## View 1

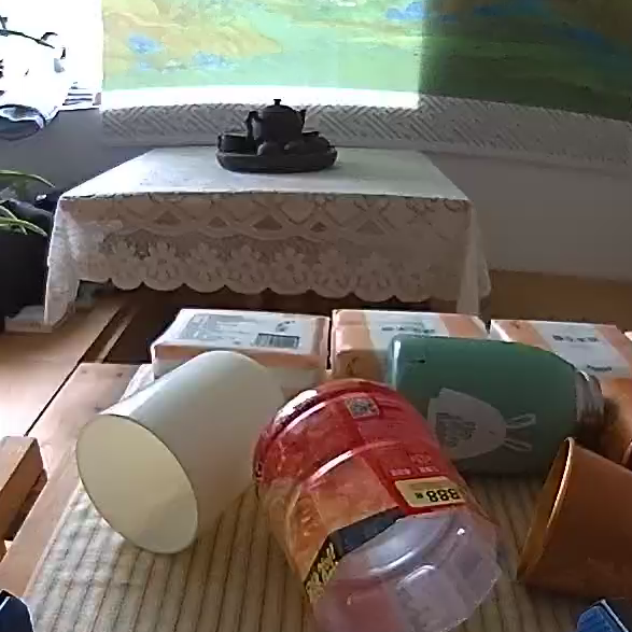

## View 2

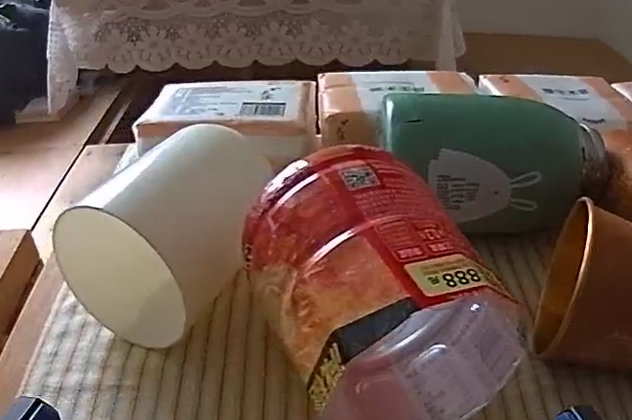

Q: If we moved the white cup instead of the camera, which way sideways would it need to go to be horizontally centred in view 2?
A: right
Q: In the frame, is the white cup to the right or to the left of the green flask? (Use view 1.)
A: left
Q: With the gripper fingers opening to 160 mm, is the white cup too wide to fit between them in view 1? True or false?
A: False
